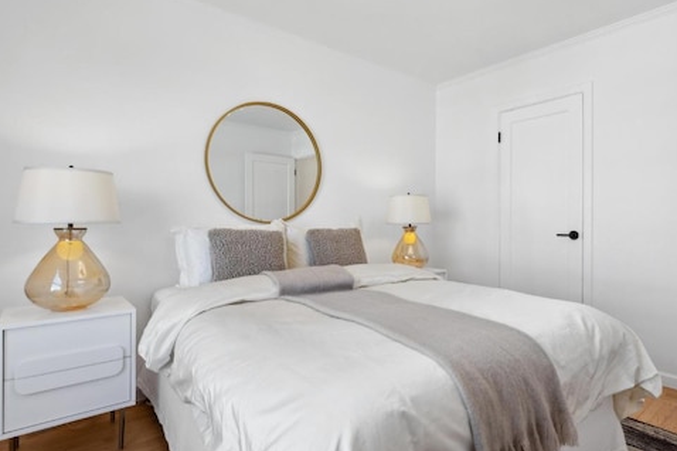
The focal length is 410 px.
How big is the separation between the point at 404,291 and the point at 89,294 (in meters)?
1.53

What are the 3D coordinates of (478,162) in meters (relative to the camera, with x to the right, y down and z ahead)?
(1.34, -0.60, 3.76)

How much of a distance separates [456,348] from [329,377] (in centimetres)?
43

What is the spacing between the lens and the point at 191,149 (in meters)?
2.80

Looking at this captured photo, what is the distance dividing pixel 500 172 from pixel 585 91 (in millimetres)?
941

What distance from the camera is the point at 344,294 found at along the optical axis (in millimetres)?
2143

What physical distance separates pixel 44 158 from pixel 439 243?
10.5ft

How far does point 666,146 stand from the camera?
250cm

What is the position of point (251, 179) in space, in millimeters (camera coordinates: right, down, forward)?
(-608, -335, 3041)

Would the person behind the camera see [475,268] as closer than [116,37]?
No

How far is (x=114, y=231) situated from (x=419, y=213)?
85.4 inches

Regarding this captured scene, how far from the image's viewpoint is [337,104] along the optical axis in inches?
137

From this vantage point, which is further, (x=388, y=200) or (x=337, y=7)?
(x=388, y=200)

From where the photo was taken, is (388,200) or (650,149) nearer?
(650,149)

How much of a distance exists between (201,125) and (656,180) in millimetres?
3078

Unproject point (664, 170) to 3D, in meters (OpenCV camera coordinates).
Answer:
(2.18, -0.36, 2.51)

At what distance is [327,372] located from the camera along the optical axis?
1.13 metres

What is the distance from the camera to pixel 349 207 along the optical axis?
11.6 feet

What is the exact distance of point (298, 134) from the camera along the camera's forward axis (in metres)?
3.24

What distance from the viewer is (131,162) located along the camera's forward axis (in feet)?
8.55

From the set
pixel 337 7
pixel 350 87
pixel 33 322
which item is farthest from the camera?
pixel 350 87

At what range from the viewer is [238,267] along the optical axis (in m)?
2.39

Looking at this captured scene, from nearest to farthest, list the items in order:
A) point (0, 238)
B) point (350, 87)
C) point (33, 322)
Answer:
point (33, 322), point (0, 238), point (350, 87)
